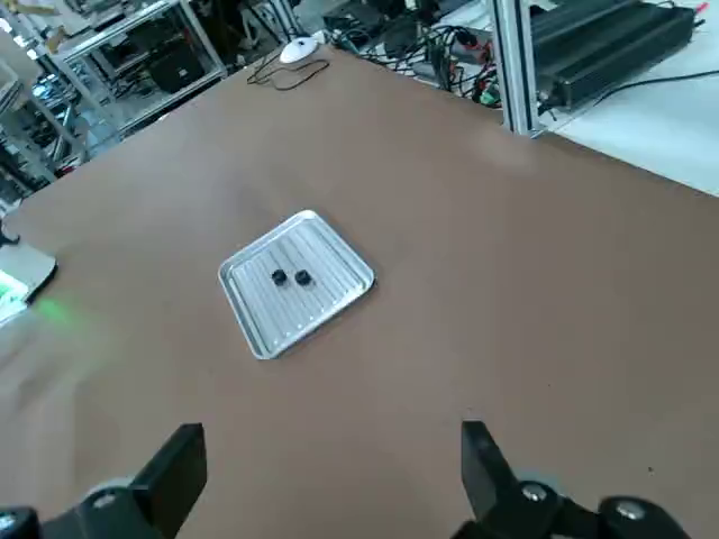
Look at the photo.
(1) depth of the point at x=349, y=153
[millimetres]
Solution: approx. 880 mm
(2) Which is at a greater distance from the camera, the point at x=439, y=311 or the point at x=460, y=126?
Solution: the point at x=460, y=126
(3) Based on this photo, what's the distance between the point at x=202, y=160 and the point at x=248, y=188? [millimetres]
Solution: approx. 284 mm
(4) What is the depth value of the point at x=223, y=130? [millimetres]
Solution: approx. 1214 mm
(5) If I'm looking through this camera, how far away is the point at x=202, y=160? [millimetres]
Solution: approx. 1132 mm
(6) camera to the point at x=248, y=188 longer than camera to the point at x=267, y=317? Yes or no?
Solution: yes
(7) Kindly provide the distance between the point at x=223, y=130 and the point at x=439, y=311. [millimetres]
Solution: approx. 940 mm
